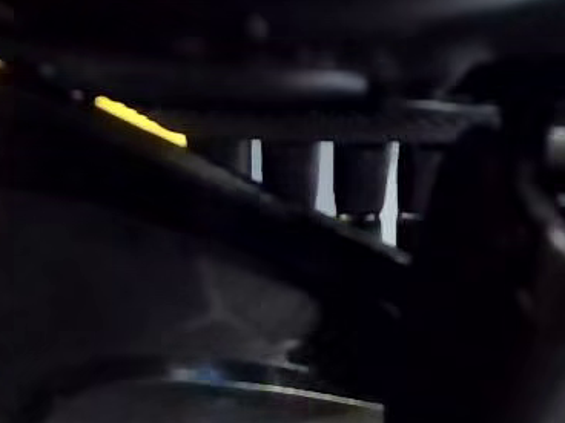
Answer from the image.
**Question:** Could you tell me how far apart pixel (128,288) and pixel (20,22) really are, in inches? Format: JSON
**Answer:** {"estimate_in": 1.7}

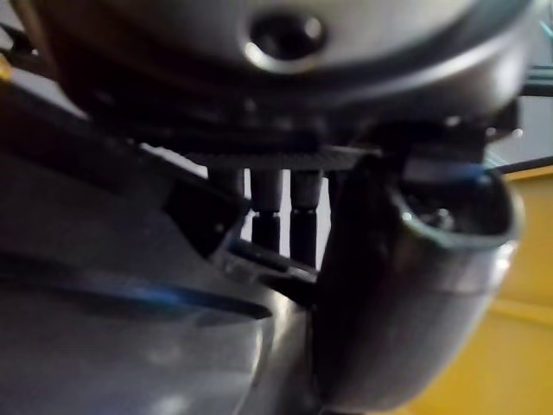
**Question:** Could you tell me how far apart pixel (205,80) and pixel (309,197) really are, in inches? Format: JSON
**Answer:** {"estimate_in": 3.6}

